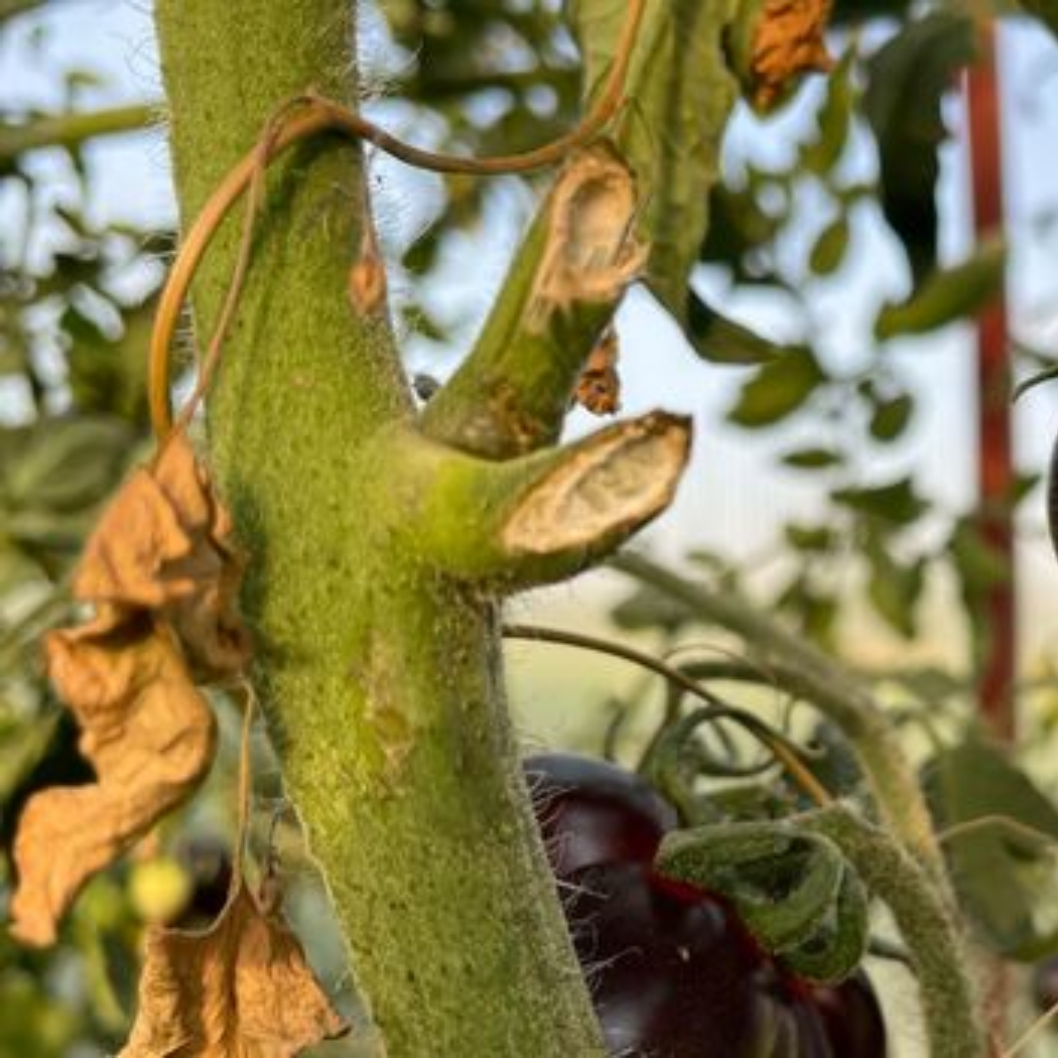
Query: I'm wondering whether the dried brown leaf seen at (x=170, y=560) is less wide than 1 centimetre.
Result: No.
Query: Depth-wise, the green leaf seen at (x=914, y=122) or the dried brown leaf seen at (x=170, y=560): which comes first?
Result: The dried brown leaf.
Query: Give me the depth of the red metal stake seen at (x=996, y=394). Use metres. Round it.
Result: 1.18 metres.
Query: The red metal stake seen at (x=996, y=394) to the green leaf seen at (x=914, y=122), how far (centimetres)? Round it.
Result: 49 centimetres.
